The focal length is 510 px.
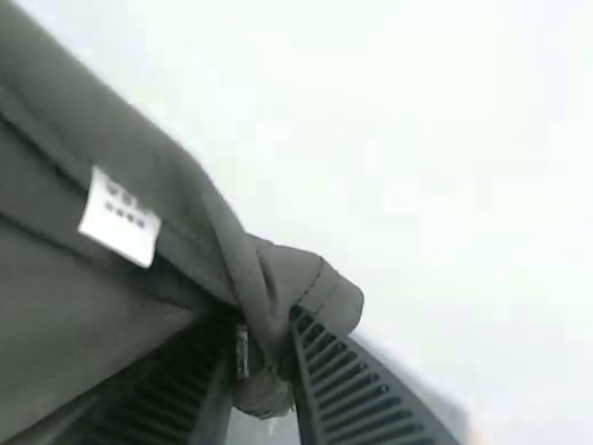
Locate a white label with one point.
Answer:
(120, 216)

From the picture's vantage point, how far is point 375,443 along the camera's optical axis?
0.085 m

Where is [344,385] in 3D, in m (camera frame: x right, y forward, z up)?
(0.009, 0.098, -0.031)

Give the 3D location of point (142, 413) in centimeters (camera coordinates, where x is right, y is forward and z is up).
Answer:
(-2.6, 8.7, -3.2)

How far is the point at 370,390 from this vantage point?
0.096 meters

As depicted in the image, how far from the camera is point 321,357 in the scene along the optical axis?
0.349 feet

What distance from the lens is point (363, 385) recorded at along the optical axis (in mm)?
97

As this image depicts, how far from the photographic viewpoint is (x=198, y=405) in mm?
92

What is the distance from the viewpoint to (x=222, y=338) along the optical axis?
0.113m

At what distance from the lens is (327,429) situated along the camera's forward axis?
0.088 m

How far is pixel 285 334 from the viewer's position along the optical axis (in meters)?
0.125
